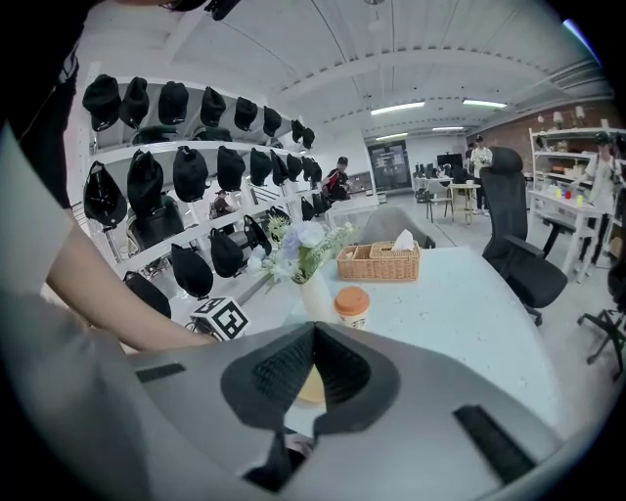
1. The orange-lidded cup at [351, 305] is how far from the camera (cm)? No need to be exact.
I'd estimate 31 cm.
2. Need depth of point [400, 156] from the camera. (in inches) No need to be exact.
174 in, roughly.
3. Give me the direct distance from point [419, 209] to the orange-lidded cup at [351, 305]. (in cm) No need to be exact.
~429 cm
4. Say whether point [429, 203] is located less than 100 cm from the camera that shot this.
No
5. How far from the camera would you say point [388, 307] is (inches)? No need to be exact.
Somewhere near 16 in.
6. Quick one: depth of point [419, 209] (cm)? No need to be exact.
342 cm.
